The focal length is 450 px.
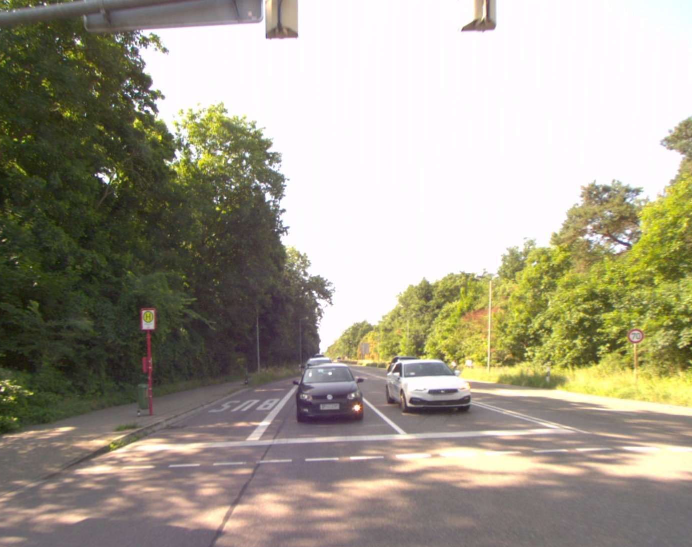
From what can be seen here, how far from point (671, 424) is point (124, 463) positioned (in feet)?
40.9

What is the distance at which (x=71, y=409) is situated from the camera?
40.7 ft

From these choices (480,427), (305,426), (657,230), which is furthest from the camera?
(657,230)

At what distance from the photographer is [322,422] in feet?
37.1

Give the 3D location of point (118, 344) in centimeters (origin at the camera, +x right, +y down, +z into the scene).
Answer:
(-819, 250, 1547)

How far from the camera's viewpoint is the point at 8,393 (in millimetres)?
10129

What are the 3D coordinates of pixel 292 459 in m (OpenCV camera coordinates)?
(-0.92, 3.09, 7.13)

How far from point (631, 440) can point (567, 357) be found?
1081 inches

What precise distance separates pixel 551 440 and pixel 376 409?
245 inches

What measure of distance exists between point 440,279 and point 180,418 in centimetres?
7073

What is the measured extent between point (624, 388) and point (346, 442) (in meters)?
14.2

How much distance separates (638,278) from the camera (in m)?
30.0

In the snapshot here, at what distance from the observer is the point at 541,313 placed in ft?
125

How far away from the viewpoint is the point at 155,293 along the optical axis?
1816 cm

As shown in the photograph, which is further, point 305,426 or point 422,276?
point 422,276

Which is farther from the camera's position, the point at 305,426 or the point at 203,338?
the point at 203,338

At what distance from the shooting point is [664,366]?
24.5 metres

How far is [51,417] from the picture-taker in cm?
1112

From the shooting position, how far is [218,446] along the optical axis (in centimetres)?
855

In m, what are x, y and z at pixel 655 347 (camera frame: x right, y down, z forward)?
(14.70, 3.70, 22.98)

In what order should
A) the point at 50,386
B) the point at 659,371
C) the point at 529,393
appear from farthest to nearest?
the point at 659,371 > the point at 529,393 > the point at 50,386

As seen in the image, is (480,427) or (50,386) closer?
(480,427)

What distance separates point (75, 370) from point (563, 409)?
54.0 ft
